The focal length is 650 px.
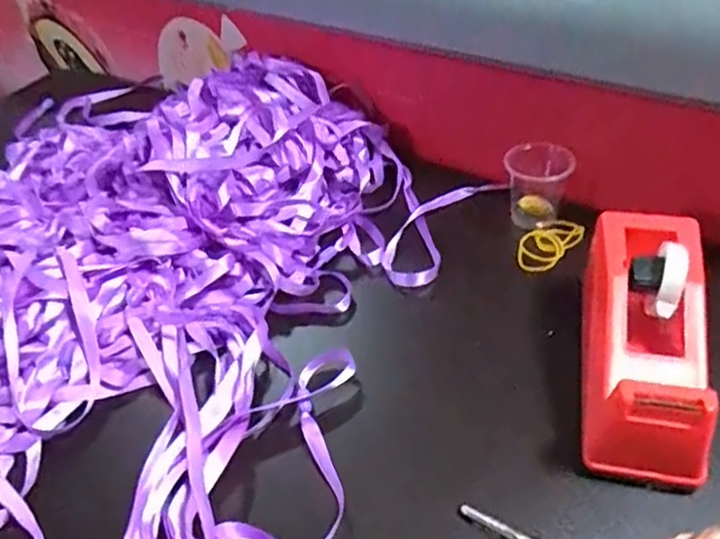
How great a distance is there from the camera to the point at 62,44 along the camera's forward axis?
0.87m

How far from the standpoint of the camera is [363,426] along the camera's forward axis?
542 mm

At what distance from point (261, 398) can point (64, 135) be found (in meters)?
0.33

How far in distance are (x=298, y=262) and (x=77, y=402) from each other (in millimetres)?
178

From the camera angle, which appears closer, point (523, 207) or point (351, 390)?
point (351, 390)

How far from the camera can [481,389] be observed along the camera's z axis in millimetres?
546

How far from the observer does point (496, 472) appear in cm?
56.4

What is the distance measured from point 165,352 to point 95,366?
4.6 cm

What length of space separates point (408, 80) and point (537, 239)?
7.26 inches

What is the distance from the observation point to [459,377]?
0.54 m

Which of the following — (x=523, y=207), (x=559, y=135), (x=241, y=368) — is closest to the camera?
(x=241, y=368)

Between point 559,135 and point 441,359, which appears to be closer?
point 441,359

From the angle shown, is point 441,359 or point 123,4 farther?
point 123,4

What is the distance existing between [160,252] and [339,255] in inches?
5.28

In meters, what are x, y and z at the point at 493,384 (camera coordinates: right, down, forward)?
(0.112, 0.096, 0.546)

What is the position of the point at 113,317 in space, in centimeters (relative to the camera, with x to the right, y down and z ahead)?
(-16.7, 3.3, 44.4)

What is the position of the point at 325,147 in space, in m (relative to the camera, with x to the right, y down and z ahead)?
(-0.029, -0.104, 0.558)

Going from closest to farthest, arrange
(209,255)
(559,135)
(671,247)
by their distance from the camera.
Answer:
(671,247) < (209,255) < (559,135)

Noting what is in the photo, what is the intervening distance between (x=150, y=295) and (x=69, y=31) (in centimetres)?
57.0

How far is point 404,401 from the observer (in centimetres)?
54.0

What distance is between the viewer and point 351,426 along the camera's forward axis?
53.9cm

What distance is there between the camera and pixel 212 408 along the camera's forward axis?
1.287 ft

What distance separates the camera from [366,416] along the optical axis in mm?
540
